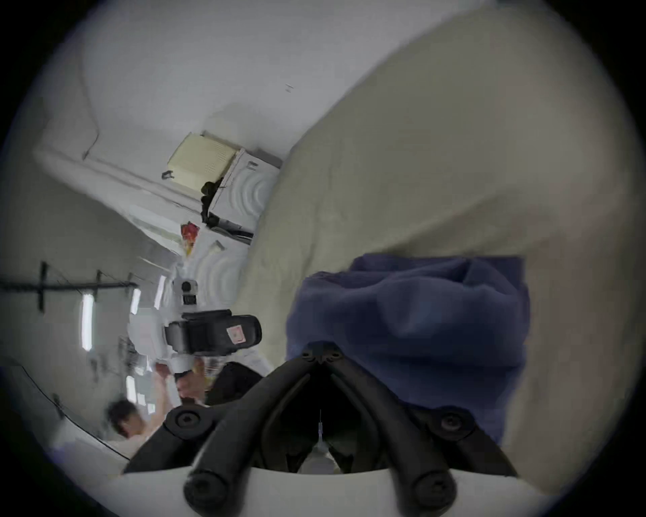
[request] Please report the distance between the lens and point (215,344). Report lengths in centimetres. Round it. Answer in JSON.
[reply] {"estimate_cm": 21}
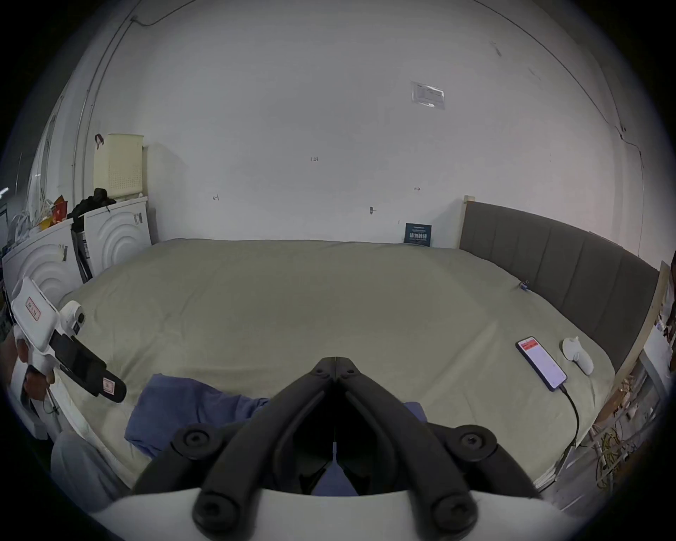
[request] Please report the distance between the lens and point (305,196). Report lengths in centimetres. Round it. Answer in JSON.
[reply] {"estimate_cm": 108}
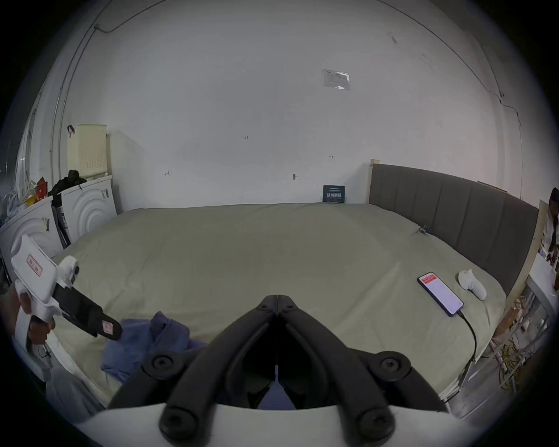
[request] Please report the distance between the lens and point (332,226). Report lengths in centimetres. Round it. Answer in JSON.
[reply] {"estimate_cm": 71}
